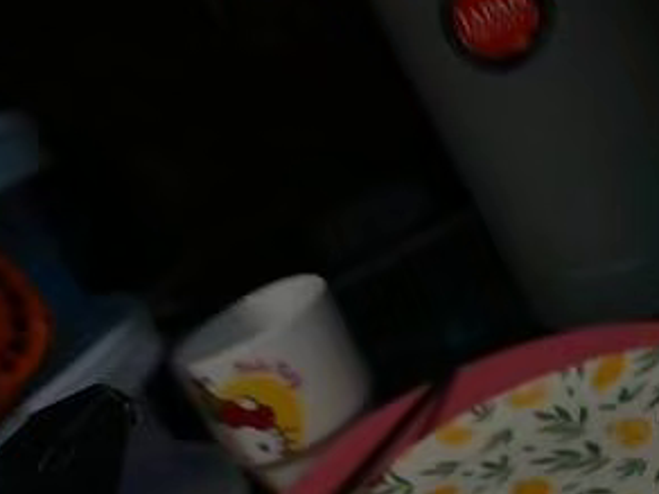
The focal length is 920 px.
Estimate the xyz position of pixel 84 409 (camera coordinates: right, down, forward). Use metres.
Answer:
(-0.026, 0.018, 0.099)

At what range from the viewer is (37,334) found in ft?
1.262

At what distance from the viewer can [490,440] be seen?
382 millimetres

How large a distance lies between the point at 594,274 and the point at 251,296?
174mm

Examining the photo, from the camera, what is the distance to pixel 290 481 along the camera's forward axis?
0.432m

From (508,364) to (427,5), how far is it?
6.67 inches

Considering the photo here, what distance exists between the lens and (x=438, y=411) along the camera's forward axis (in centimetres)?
41.7

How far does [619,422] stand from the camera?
34.7cm

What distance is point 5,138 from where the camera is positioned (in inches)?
15.58

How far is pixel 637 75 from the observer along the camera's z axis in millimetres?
427

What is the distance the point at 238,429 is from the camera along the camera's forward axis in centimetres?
43.9

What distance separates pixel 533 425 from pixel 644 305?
0.105m

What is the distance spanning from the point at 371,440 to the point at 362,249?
0.196 meters

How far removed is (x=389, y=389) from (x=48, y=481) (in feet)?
1.489

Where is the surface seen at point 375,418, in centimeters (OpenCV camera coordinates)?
(2.2, 8.0, 42.6)

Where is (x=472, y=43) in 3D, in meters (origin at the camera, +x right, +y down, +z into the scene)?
(0.066, -0.092, 0.427)

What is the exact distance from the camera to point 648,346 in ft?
1.227

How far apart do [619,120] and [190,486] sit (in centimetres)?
27.0
